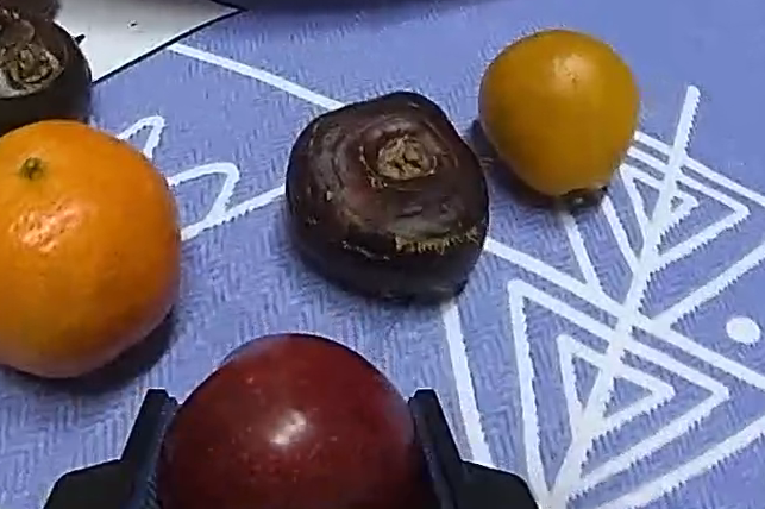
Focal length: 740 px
> If the yellowish fruit at (x=557, y=95) and the dark brown fruit at (x=384, y=196) swapped places, which way would the yellowish fruit at (x=557, y=95) have to move across the image, left or right?
Left.
> Held up as a printed transparency and seen from its printed side, which side of the dark brown fruit at (x=384, y=196) would the yellowish fruit at (x=557, y=95) be on, right or left?
Right.
